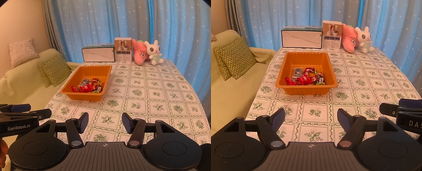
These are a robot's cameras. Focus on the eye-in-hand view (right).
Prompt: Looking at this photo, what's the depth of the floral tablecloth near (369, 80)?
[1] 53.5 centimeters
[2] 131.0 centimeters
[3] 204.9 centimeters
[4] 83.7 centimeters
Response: 1

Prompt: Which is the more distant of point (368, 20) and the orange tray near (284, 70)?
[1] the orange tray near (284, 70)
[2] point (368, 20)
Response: 2

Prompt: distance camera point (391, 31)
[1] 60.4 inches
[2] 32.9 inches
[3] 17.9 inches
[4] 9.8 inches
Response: 2

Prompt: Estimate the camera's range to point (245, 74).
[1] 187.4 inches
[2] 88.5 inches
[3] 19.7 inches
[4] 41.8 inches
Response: 4

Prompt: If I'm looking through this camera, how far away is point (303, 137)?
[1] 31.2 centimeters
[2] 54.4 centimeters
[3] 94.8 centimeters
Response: 1

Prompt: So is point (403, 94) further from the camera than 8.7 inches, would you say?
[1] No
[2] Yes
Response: 2

